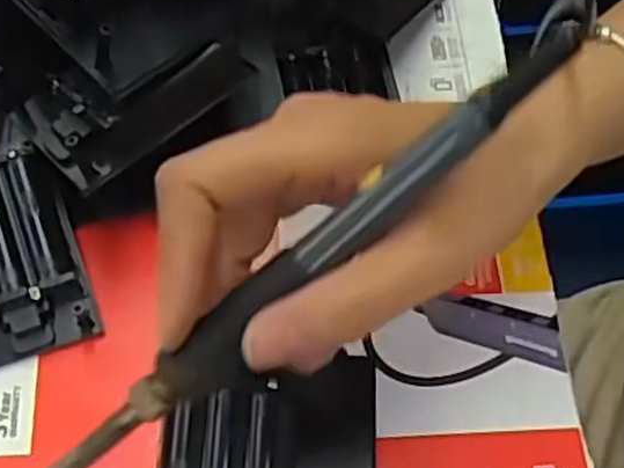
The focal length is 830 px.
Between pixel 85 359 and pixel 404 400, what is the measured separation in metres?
0.122

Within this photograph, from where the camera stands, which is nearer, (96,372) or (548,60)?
(548,60)

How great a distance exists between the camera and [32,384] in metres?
0.305

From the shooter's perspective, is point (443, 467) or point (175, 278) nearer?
point (175, 278)

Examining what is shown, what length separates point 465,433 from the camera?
0.305 meters

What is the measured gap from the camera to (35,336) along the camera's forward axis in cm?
30.5

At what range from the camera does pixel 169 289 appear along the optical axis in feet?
0.748

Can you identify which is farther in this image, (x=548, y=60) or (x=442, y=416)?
(x=442, y=416)

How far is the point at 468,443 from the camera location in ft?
0.997

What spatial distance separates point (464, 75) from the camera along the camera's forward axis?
0.386m

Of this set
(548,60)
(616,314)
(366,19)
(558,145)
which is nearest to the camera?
(548,60)

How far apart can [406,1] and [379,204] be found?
0.177 m

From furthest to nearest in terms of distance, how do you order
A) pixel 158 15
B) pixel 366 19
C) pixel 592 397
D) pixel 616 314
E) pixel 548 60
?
pixel 616 314, pixel 592 397, pixel 366 19, pixel 158 15, pixel 548 60

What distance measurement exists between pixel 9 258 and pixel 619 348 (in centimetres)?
30.0

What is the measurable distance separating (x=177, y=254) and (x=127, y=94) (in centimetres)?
8.2

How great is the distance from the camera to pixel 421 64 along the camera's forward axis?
1.289 feet

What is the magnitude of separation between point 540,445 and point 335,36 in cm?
18.9

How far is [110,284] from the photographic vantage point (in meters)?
0.329

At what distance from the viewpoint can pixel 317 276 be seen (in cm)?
23.1

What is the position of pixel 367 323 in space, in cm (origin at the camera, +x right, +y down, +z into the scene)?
(1.5, 2.5, 23.1)

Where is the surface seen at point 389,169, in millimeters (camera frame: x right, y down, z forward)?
(21, -17, 228)

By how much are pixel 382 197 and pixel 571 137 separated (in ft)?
0.282

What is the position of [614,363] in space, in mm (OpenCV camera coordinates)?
(152, 65, 424)
